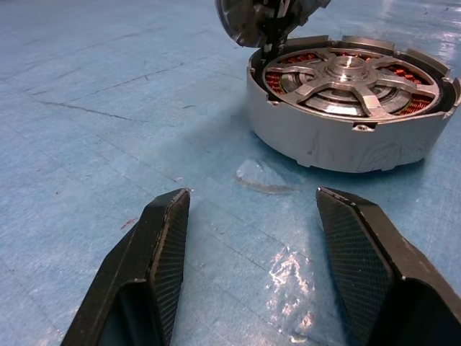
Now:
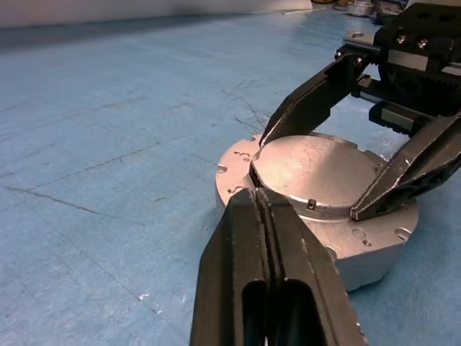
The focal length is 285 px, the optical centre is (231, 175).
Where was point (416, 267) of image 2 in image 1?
[453, 156]
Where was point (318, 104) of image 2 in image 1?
moved
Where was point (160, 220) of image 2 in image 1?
[189, 123]
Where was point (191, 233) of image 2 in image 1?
[220, 132]
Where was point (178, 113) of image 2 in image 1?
[199, 39]
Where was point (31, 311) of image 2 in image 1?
[77, 190]
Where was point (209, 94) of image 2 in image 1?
hidden
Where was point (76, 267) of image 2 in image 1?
[113, 158]
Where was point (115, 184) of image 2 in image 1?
[143, 96]
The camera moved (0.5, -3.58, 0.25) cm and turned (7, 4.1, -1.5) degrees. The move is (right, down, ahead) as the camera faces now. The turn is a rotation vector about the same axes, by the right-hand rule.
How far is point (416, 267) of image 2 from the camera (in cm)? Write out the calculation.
Match in image 1: (453, 156)
Lens distortion: too large to triangulate
Depth by eye ≈ 14.1 cm
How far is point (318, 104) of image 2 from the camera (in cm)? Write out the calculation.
Match in image 1: it moved, so can't triangulate
Depth by eye ≈ 16.2 cm
